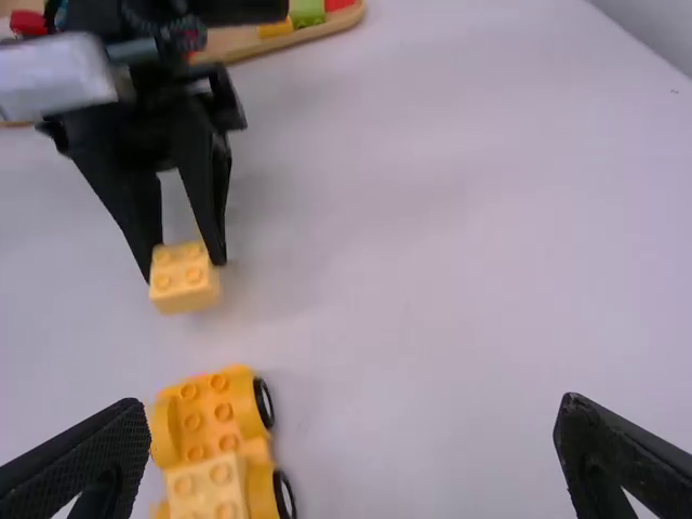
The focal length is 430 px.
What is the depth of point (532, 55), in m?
0.377
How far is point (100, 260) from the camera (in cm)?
30.1
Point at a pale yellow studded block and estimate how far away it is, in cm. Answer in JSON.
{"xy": [184, 276], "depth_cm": 22.4}
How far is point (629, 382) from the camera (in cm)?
22.9
